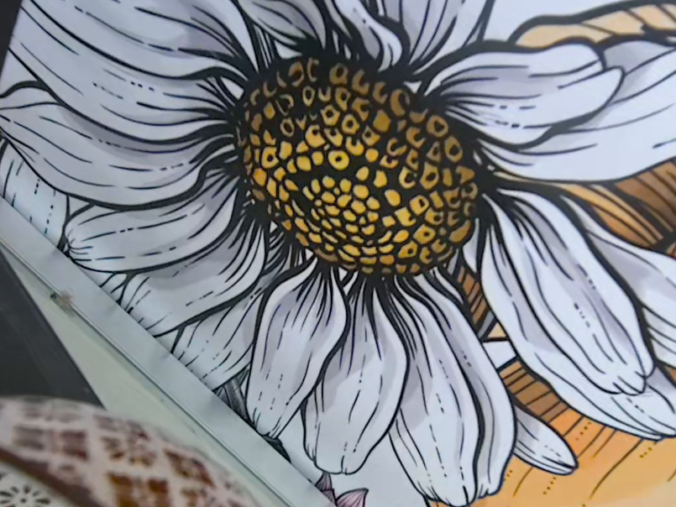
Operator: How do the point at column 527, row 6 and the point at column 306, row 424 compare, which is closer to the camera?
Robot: The point at column 527, row 6.
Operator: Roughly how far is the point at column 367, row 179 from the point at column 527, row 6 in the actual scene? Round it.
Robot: 3 inches.
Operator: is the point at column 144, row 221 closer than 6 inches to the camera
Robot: No.
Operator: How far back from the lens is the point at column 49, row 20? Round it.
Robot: 10 inches.
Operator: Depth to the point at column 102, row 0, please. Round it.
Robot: 10 inches.
